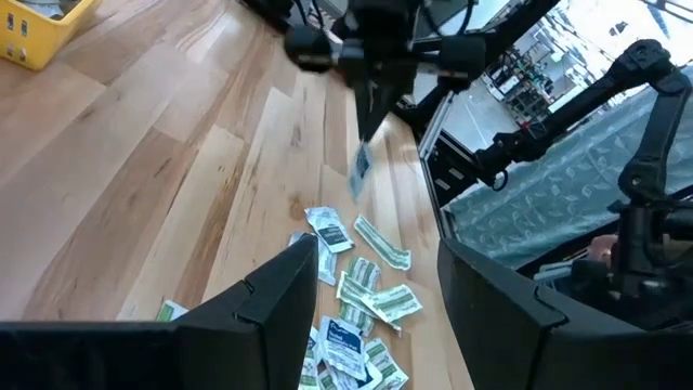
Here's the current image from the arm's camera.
in gripper frame, up/down to the orange basket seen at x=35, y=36 in meters? Number only. Use signs: + is down.
=> -0.078
Checking alignment with the orange basket: does the arm go left or right?
=> left
Along the approach direction, how far is the orange basket past the fingertips in meters? Number only.
=> 0.164
